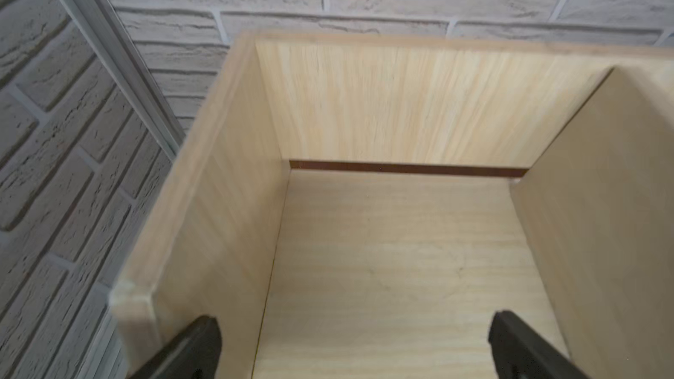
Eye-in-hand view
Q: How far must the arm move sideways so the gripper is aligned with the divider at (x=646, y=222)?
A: 13.5 centimeters right
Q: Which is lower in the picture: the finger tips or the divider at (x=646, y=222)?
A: the finger tips
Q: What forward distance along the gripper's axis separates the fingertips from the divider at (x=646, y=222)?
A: 4.4 centimeters
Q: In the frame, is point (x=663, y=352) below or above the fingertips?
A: below
